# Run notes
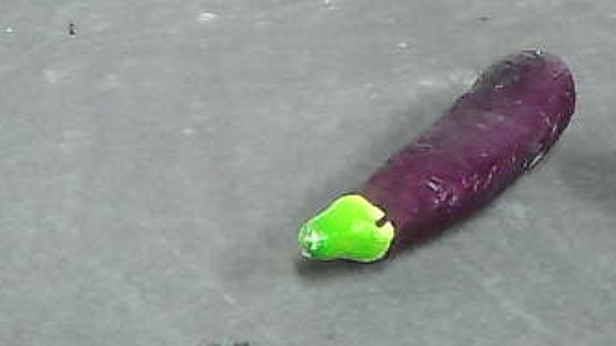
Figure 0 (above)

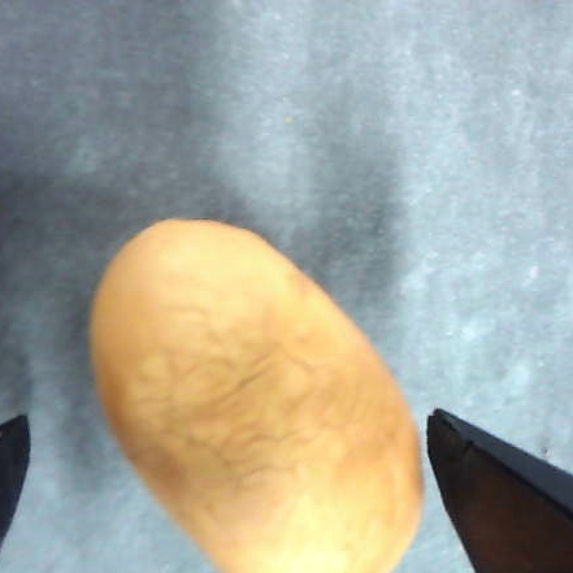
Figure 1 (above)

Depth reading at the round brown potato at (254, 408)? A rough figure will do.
0.11 m
